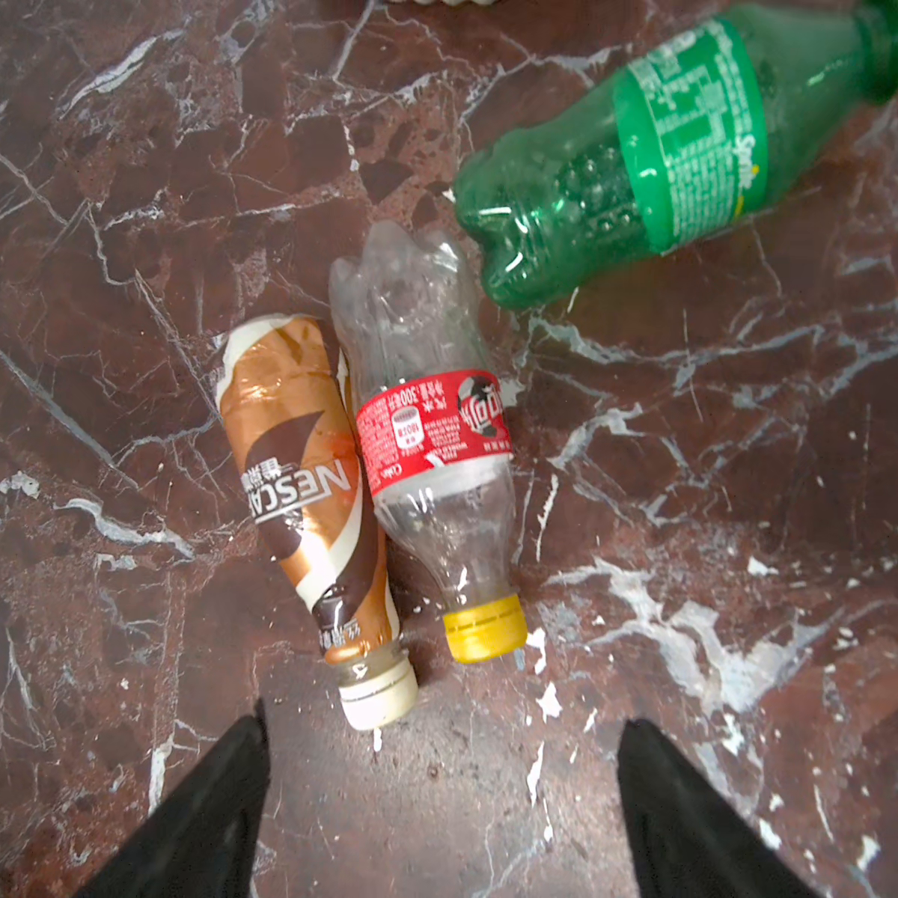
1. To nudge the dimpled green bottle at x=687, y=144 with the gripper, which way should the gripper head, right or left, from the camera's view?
right
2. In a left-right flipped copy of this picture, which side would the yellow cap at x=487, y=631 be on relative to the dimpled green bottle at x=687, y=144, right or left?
right
